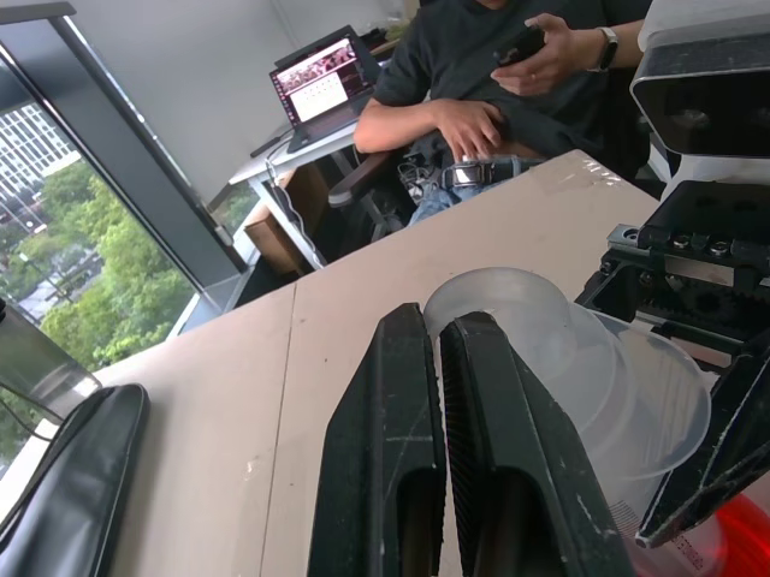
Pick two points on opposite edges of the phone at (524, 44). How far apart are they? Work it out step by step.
True size ≈ 7.6 cm
Opposite edges: (497, 62), (543, 32)
Size in pixels = √((543 - 497)² + (62 - 32)²) = 55 px
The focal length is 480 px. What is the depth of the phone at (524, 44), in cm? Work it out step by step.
Depth = focal length × true size / size in pixels = 480 × 7.6 / 55 = 66.3 cm
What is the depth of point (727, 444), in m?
0.112
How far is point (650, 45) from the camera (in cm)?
12.7
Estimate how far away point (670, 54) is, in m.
0.118
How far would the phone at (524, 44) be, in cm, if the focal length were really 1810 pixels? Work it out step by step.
Depth = focal length × true size / size in pixels = 1810 × 7.6 / 55 = 250.1 cm
